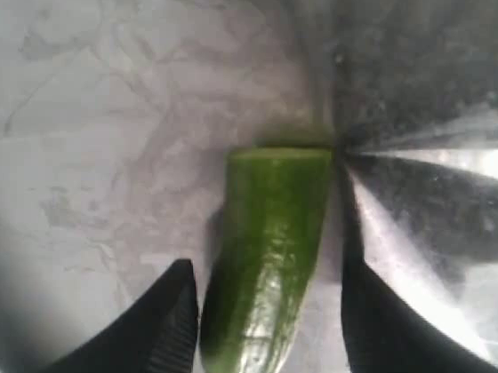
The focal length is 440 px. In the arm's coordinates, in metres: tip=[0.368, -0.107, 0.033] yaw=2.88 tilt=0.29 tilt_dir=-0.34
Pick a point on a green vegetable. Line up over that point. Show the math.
Green vegetable: pixel (266, 249)
Spot straight below the gripper: (270, 291)
Offset right in the image ≈ 0.003 m
Offset up in the image ≈ 0.021 m
Image right, in the arm's axes = (cos(yaw), sin(yaw)) = (cos(2.88), sin(2.88)) = (-0.966, 0.259)
Image up, in the arm's axes = (-sin(yaw), cos(yaw)) = (-0.259, -0.966)
Move = offset right × image right + offset up × image up = 0.003 × (-0.966, 0.259) + 0.021 × (-0.259, -0.966) = (-0.008, -0.020) m
New position = tip + move = (0.368, -0.107) + (-0.008, -0.020) = (0.360, -0.127) m
Length of the move = √((-0.008)² + (-0.020)²) = 0.022 m
Lined up before moving (within 0.02 m)? 0.022 ≥ 0.02, so no
